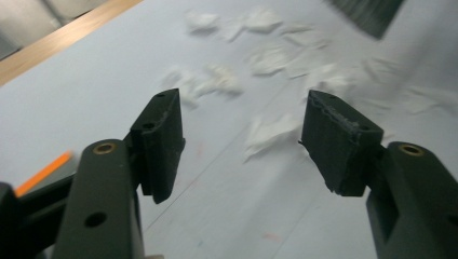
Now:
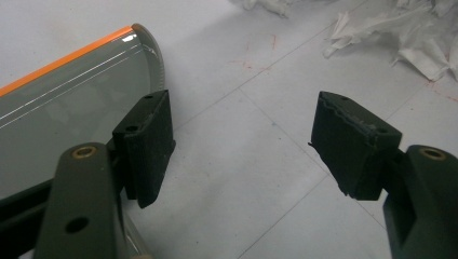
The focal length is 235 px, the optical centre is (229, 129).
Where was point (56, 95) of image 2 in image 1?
out of view
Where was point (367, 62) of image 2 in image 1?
[280, 160]
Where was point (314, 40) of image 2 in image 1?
[235, 143]
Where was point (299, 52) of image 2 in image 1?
[221, 158]
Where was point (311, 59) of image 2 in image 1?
[232, 165]
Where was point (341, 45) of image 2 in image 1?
[256, 148]
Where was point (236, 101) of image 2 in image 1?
[166, 223]
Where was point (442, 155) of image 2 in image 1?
on the gripper
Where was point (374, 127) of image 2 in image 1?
on the gripper
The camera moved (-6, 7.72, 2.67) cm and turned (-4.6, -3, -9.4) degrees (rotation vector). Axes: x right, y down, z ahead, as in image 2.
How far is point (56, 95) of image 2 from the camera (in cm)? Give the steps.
Same point in image 1: out of view, so can't triangulate
Depth by eye ≈ 19.2 cm
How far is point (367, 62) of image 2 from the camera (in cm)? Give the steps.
Same point in image 1: (280, 160)
Lens distortion: small
Corrected for the turn = (280, 160) rotated by (4.6, 3, 9.4) degrees = (288, 150)
Parallax in y = 150 - 62 = 88 px
Pixels from centre = 150 - 129 = 21 px
Depth = (focal length * move down - pixels from centre * move ahead) / parallax = (235 * 7.72 - 21 * 2.67) / 88 = (1814.2 - 56.07) / 88 = 1758.13 / 88 = 20.0 cm
